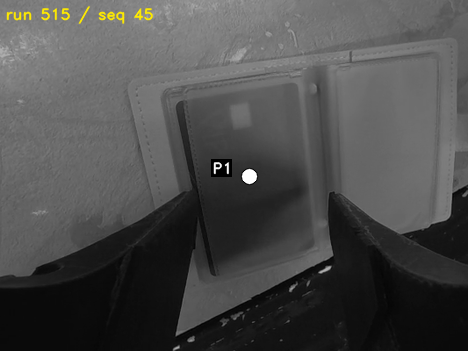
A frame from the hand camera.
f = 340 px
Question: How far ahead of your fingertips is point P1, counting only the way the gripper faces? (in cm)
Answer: 1.3 cm.

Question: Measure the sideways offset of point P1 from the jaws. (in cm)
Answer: Left: 0.6 cm.

